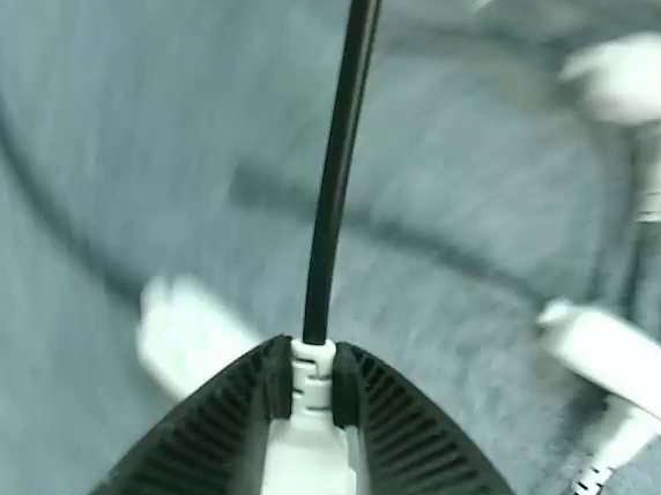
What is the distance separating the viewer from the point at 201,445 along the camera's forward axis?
0.09m

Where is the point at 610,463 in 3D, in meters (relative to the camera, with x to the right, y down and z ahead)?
(0.097, 0.075, 0.177)

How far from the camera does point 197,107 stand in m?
0.20

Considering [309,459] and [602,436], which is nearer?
[309,459]

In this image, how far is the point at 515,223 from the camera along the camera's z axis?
200 mm

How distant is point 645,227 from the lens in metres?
0.20

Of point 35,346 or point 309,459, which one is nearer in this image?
point 309,459

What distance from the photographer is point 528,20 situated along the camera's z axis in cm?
20.2

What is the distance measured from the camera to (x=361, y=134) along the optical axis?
0.656 ft

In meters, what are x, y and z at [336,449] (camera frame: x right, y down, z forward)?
(0.001, 0.046, 0.119)

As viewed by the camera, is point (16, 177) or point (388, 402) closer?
point (388, 402)

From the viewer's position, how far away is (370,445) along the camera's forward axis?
3.69 inches

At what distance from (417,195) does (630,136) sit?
0.09m

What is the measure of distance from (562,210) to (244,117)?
0.13 m

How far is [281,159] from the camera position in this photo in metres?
0.20

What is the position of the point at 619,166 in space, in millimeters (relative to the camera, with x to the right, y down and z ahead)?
(113, -31, 201)

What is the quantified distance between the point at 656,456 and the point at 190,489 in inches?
7.58

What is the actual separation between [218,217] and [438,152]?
0.09 m

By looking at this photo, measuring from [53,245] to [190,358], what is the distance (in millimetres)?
70

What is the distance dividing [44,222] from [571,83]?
0.680 feet

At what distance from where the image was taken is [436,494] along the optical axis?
0.266ft
